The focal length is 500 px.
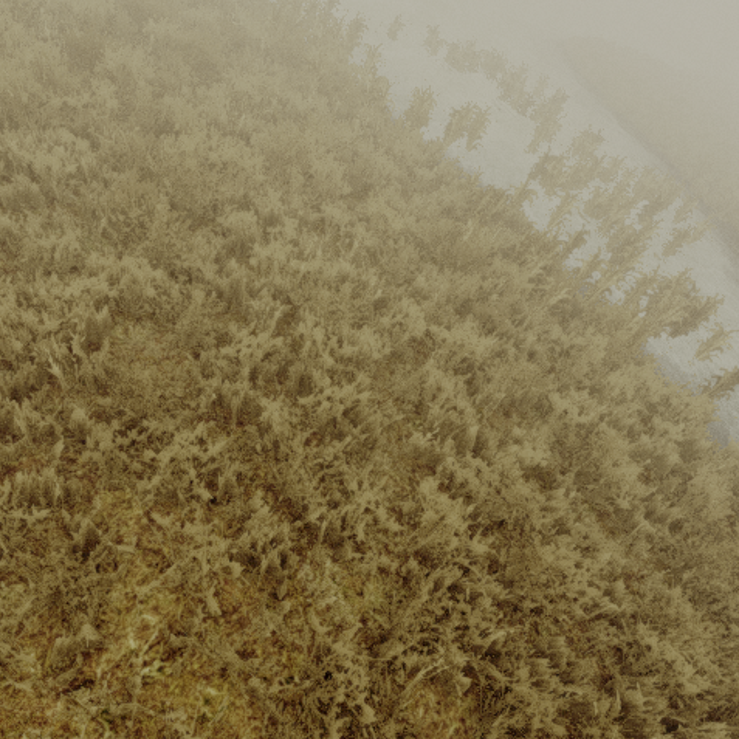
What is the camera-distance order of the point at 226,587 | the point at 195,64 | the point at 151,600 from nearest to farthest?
the point at 151,600
the point at 226,587
the point at 195,64

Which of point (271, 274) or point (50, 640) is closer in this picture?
point (50, 640)

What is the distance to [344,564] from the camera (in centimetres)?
356

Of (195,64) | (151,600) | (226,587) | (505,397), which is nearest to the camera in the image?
(151,600)

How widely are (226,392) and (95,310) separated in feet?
3.79

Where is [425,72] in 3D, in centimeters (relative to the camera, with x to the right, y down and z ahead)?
(153, -820, 1423)

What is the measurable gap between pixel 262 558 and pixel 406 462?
1.66 m

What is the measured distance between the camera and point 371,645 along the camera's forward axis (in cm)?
325

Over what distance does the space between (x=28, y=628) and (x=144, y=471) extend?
112cm

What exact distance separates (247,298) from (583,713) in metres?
4.30

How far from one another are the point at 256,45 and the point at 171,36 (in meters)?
2.08

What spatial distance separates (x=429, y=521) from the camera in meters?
3.54

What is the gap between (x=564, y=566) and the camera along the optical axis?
3.65 m

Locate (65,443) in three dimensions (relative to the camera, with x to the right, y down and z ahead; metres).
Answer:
(-2.07, 0.51, 3.32)

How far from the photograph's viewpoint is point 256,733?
2.70m

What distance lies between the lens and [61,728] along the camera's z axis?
95.1 inches

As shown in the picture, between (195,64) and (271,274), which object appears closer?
(271,274)

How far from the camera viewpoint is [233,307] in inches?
193

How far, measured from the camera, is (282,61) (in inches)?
364

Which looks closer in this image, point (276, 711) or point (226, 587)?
point (276, 711)

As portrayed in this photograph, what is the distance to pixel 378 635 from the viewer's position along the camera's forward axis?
3306 millimetres

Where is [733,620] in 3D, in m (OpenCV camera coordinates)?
(3.35, 2.32, 4.49)

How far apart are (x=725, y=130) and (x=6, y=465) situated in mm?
29412
